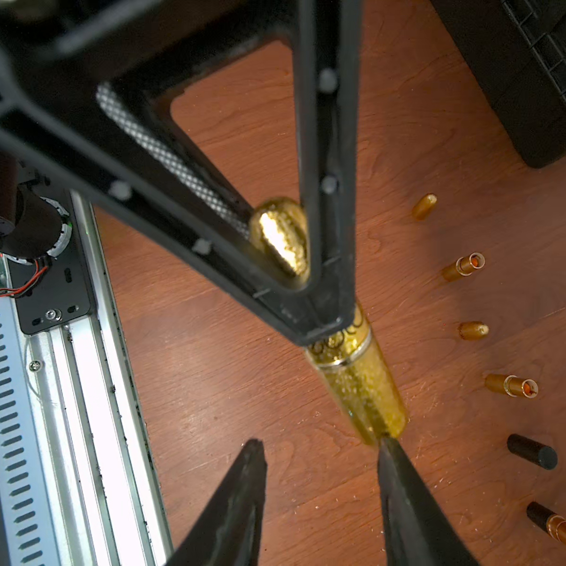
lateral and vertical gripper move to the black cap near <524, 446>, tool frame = 20 cm right; 20 cm down
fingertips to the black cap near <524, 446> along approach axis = 16 cm
